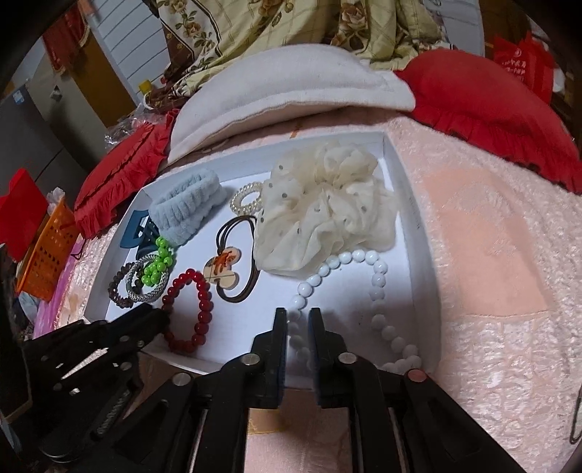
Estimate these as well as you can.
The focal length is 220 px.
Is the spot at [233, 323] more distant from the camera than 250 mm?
nope
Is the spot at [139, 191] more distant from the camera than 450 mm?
nope
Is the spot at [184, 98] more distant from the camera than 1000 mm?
nope
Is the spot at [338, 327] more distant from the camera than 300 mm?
nope
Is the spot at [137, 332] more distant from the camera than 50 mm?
yep
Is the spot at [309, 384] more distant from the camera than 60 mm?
yep
